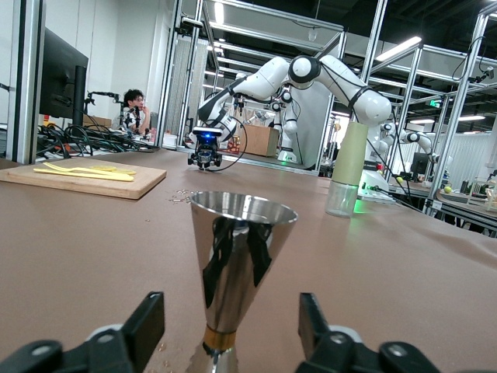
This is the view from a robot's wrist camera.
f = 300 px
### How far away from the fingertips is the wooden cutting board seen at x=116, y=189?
~450 millimeters

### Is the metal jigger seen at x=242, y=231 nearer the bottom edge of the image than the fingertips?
no

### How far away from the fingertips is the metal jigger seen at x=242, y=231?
~73 millimeters

